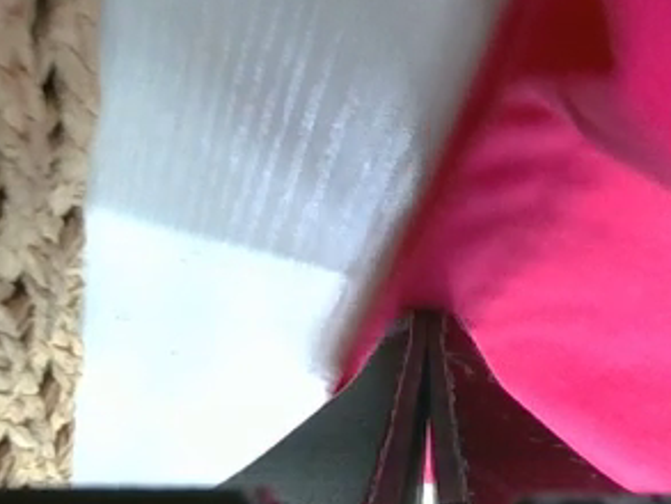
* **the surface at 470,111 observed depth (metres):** 0.127
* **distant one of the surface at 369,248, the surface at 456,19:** surface at 369,248
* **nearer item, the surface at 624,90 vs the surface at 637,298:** surface at 624,90
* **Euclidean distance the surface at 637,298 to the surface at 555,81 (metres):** 0.040
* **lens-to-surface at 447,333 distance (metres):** 0.128
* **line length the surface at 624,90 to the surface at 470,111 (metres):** 0.024
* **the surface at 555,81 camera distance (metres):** 0.116
